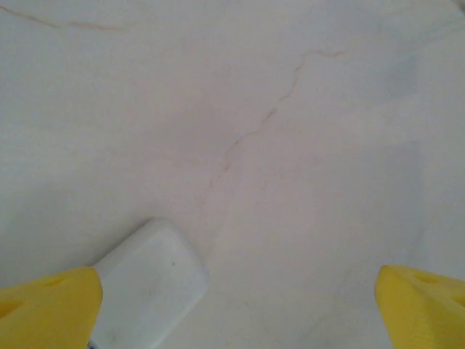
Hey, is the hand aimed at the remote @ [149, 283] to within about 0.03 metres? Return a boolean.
false
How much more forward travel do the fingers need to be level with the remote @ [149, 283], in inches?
approximately 1.7 inches
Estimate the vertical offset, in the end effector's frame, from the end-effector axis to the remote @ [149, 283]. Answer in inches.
down by 1.9 inches
